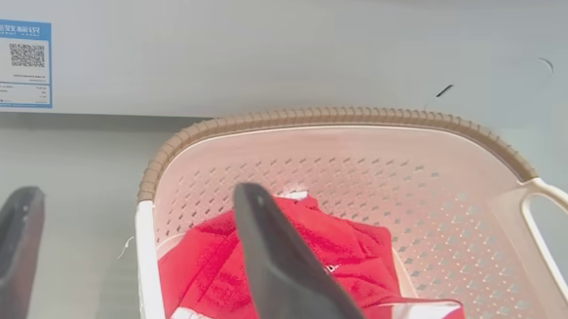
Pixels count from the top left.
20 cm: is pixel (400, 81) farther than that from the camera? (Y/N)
Y
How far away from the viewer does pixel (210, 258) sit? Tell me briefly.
Approximately 37.8 cm.
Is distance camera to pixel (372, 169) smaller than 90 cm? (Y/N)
Y
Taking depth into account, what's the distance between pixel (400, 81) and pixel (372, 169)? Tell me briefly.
About 10.4 cm.
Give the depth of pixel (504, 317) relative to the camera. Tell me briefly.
About 40.9 cm from the camera.
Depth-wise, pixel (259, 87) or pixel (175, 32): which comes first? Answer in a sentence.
Pixel (175, 32) sits closer.
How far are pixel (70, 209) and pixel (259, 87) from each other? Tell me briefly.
Around 20.7 cm.
